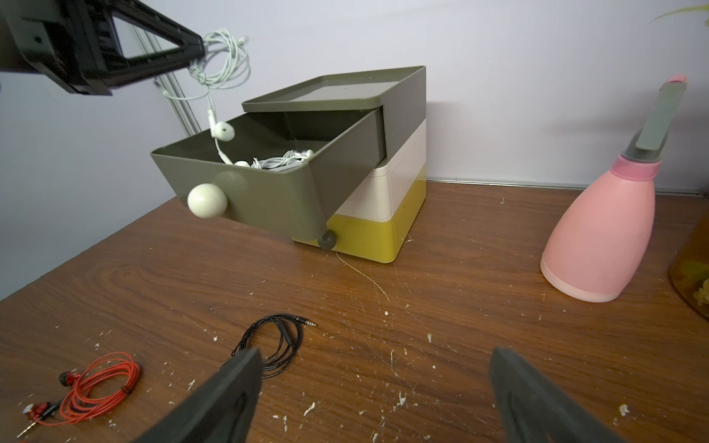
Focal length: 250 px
The lateral offset of the pink bottle from the gripper fingertips is 23.6 cm to the right.
The axial distance from the jaws to the pink bottle is 15.9 cm.
